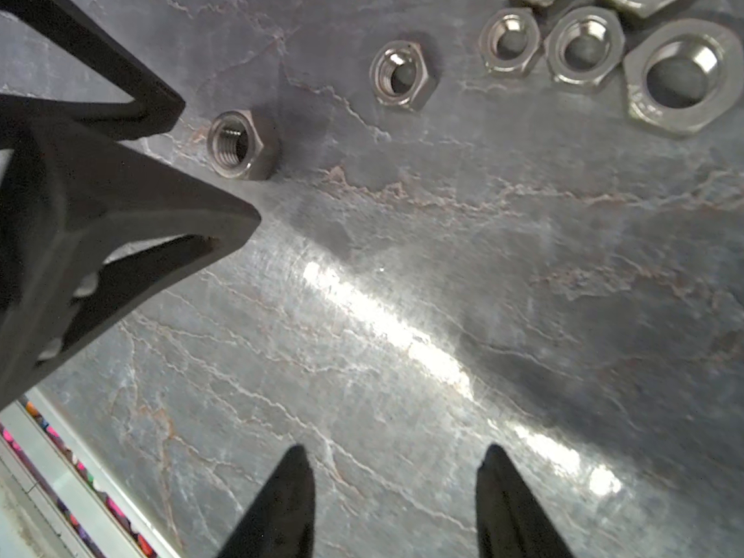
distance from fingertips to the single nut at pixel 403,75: 107 mm
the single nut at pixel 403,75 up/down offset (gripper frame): 66 mm up
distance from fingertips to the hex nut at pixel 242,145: 120 mm
